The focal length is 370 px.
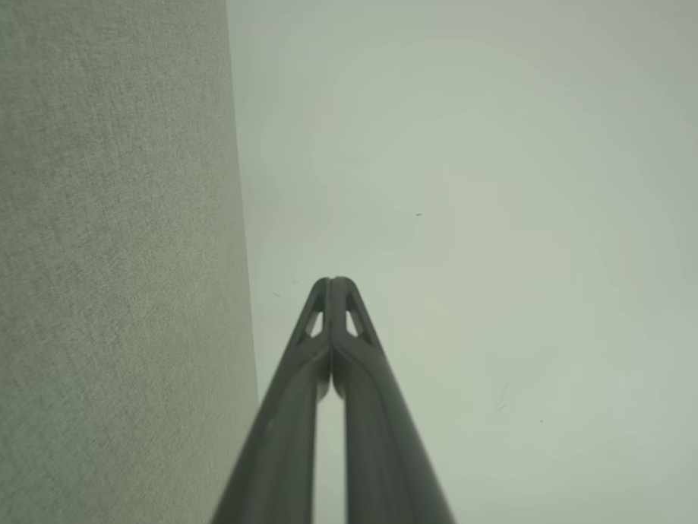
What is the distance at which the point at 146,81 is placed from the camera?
161 mm

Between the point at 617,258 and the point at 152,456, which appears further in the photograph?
the point at 617,258

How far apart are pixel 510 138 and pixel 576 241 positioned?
0.191m

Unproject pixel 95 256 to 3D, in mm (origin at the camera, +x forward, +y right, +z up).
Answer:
(142, -103, 2)

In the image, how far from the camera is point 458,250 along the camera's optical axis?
61.0 centimetres

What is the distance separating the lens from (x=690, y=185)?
1.656 feet

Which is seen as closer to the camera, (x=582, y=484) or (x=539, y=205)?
(x=539, y=205)

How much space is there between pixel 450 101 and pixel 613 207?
0.910ft

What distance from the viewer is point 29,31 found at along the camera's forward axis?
102mm

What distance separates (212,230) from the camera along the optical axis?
264 mm

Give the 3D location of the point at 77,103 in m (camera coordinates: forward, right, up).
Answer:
(0.124, -0.098, 0.058)

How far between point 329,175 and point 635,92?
408 millimetres

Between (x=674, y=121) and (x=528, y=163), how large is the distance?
175mm

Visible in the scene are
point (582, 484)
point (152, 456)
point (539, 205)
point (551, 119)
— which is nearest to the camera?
point (152, 456)

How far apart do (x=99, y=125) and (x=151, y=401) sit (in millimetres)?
148

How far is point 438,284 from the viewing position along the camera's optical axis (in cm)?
64.5

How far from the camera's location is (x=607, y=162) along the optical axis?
50.9 cm

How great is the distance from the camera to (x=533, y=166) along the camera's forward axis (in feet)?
1.747

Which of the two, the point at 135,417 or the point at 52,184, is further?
the point at 135,417

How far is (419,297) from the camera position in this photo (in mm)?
661

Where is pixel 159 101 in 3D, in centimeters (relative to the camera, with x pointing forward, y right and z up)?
(17.5, -9.4, 8.0)

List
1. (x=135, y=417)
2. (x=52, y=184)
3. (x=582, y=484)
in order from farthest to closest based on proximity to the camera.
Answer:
(x=582, y=484), (x=135, y=417), (x=52, y=184)

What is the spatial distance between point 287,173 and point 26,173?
1.538 ft
